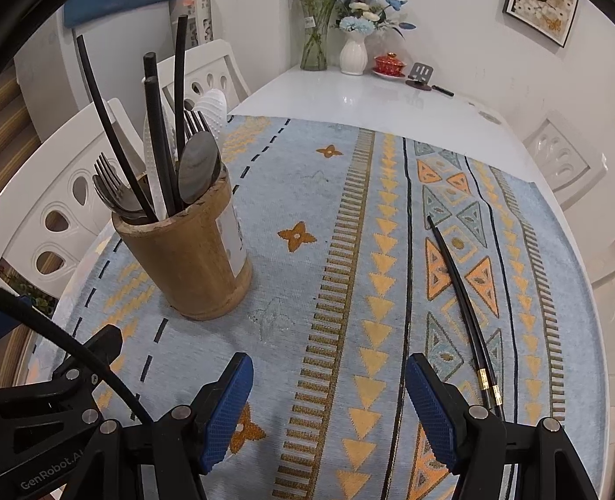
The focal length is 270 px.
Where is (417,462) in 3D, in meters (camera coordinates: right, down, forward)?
(0.089, 0.171, 0.156)

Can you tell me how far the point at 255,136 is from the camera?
1.517ft

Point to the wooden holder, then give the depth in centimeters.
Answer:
(192, 257), 17.9 centimeters

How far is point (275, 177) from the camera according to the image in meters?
0.371

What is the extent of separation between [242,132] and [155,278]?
0.377 metres

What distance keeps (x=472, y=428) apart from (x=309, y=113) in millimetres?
605

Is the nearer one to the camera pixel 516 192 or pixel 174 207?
pixel 174 207

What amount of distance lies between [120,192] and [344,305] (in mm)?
216

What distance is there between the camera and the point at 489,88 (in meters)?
0.726

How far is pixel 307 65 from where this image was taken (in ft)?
2.637

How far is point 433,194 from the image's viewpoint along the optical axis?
35.5cm

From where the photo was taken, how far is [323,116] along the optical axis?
1.745 ft

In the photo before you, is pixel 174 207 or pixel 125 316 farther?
pixel 125 316

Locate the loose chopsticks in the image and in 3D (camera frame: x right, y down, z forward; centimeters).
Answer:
(465,303), at (16.6, 5.3, 24.6)

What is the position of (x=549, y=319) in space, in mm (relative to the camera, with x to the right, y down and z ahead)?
(306, 75, 231)

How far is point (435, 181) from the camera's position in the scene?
39.5cm

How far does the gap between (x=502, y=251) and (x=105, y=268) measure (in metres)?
0.520

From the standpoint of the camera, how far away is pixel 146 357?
21.3 cm

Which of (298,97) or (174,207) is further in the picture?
(298,97)
